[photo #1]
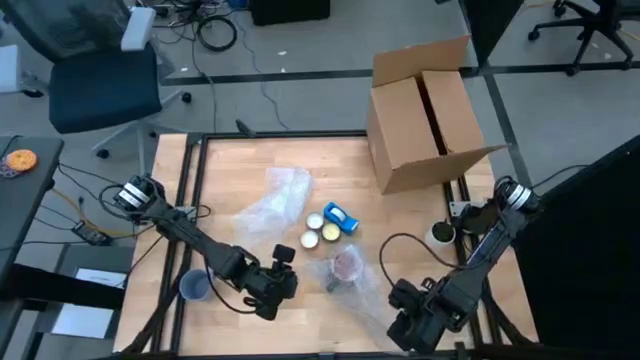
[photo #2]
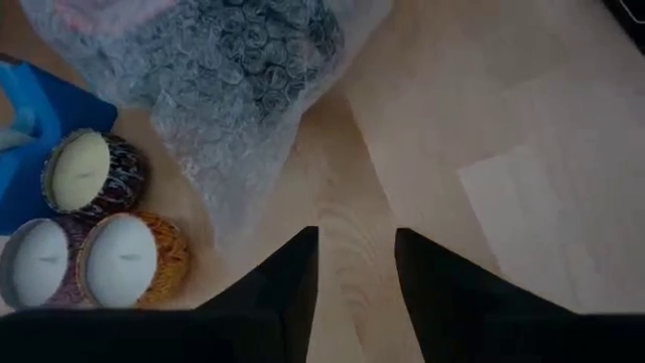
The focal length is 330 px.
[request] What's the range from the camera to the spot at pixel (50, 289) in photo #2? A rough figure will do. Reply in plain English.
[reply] Roughly 20 cm from the viewpoint.
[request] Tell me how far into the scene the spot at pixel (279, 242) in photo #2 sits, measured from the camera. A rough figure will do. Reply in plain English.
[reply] 21 cm or so.
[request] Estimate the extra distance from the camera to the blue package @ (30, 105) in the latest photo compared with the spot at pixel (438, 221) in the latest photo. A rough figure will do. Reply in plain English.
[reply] Something like 3 cm.
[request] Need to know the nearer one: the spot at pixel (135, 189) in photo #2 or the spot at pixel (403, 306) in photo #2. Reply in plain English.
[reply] Pretty sure it's the spot at pixel (403, 306) in photo #2.
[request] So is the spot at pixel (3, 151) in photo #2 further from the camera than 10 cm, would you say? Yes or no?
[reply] Yes.
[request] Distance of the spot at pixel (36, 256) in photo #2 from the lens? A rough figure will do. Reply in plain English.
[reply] Roughly 21 cm.
